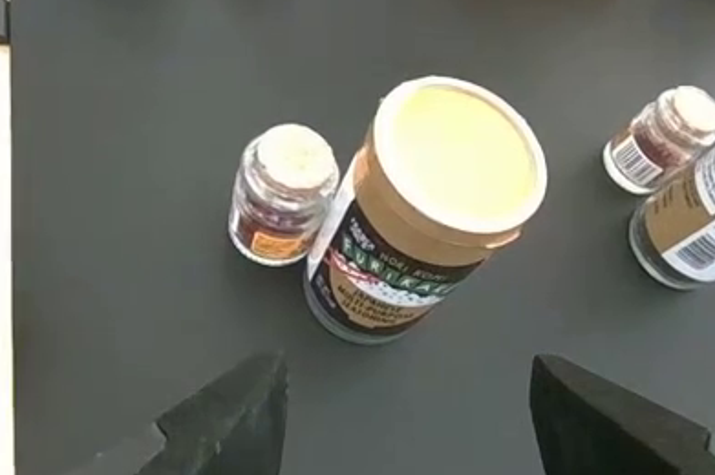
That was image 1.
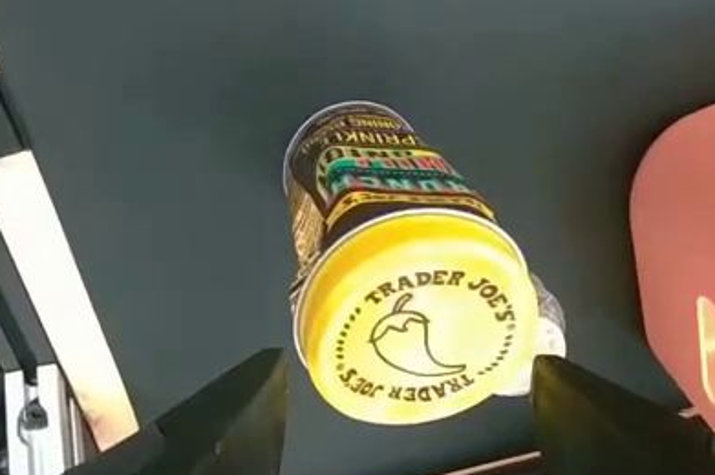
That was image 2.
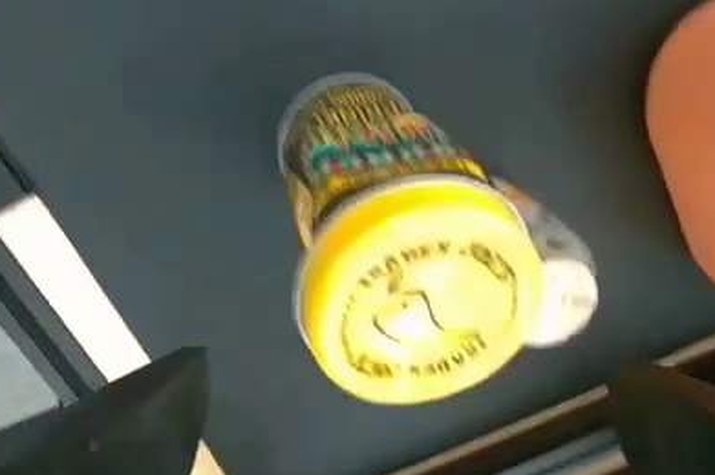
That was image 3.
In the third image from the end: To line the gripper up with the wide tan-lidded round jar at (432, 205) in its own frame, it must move 13 millimetres up.
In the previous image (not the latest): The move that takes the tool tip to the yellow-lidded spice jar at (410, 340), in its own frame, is 0 millimetres to the left, 1 millimetre up and 11 millimetres forward.
